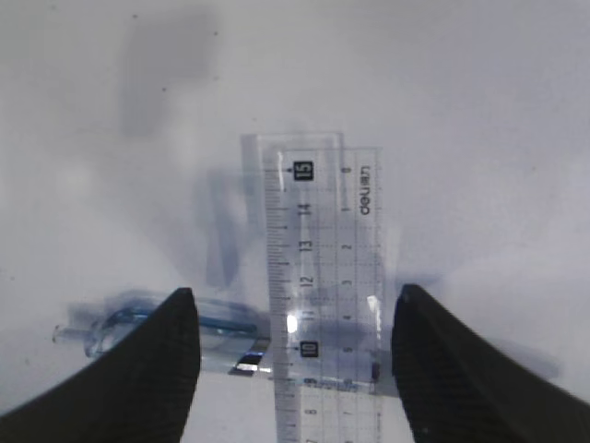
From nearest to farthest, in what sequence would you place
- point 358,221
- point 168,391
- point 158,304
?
point 168,391, point 358,221, point 158,304

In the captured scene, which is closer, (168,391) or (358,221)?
(168,391)

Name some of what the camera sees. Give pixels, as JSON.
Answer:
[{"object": "clear ruler", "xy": [324, 239]}, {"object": "blue pen", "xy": [138, 323]}]

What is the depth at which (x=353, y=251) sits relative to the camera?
0.397ft

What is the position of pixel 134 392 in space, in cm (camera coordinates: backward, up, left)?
(-7.7, -3.2, 2.7)

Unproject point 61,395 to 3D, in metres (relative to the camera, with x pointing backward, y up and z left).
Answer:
(-0.072, -0.030, 0.037)

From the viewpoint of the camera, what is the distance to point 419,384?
0.099 metres

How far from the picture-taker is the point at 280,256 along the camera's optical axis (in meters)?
0.123

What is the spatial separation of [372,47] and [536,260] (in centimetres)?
7.5

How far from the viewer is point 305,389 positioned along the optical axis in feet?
0.440

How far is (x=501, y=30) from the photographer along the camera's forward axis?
0.120 m

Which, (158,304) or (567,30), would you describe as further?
(158,304)

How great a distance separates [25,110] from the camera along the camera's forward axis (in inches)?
5.21

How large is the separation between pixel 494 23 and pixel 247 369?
0.117 meters

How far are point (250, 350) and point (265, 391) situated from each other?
0.059 feet

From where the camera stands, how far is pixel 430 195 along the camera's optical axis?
0.420 feet

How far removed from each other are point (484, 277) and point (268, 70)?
0.085 m

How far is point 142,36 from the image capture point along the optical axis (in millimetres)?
127
